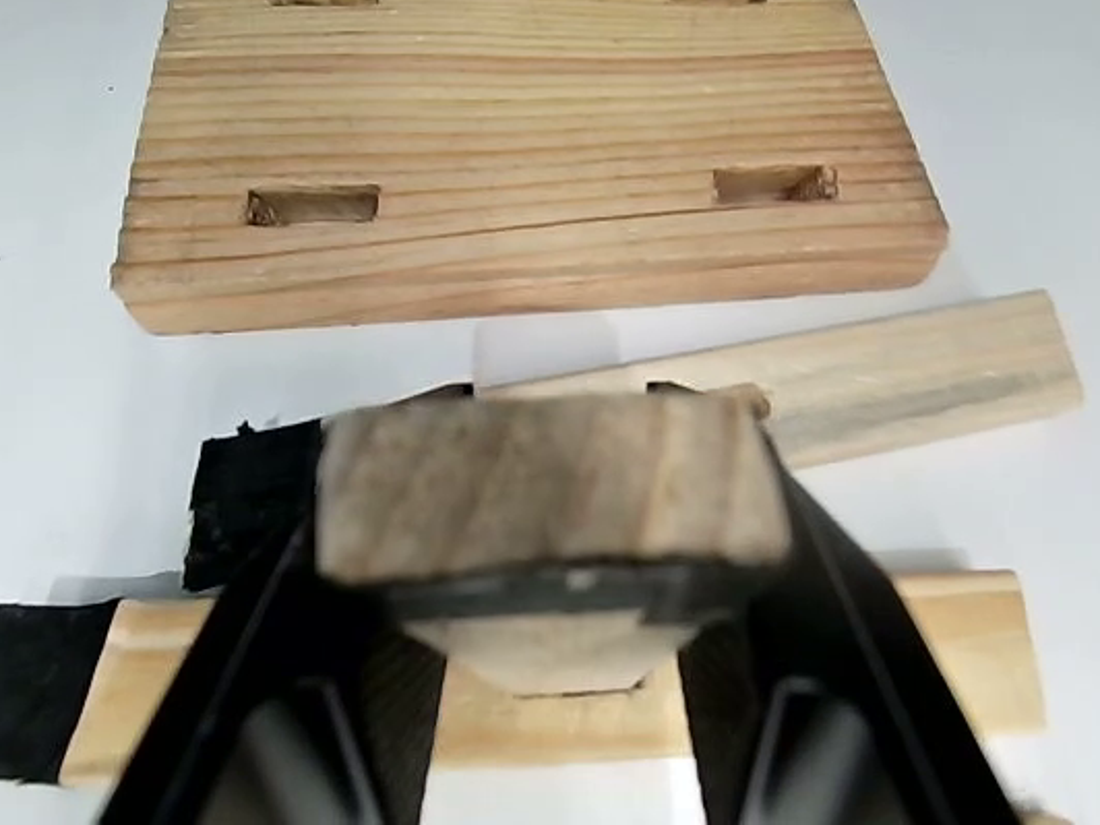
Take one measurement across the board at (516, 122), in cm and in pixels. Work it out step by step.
True size ~ 22.1 cm
Edges: (137, 146), (892, 99)
Size in the image = sqrt((892 - 137)**2 + (146 - 99)**2) = 756 px
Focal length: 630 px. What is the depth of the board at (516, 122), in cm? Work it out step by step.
Distance from the camera = focal length * true size / size in the image = 630 * 22.1 / 756 = 18.4 cm
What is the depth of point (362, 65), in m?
0.190
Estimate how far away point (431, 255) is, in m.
0.166
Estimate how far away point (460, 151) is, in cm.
17.9
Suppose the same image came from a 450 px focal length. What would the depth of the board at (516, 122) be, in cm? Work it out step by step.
Distance from the camera = focal length * true size / size in the image = 450 * 22.1 / 756 = 13.2 cm
